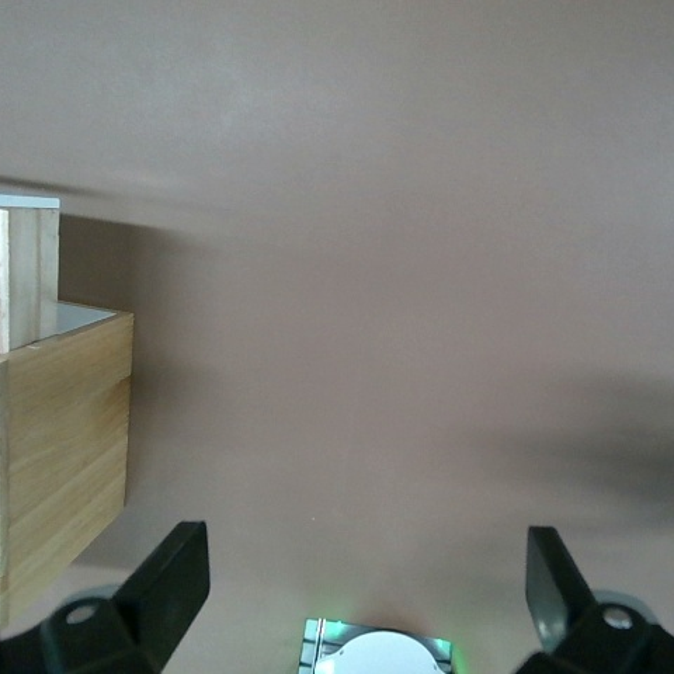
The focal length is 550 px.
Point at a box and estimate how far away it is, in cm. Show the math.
Location: (6, 232)
Edge pixels: (4, 351), (7, 194)
Span in pixels = sqrt((7 - 4)^2 + (351 - 194)^2) = 157 px
Physical span: about 12.7 cm
Distance from the camera = focal length * physical span / span in pixels = 550 * 12.7 / 157 = 44.5 cm
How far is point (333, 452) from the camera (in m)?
0.653
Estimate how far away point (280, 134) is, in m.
0.567
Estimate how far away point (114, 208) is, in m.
0.590
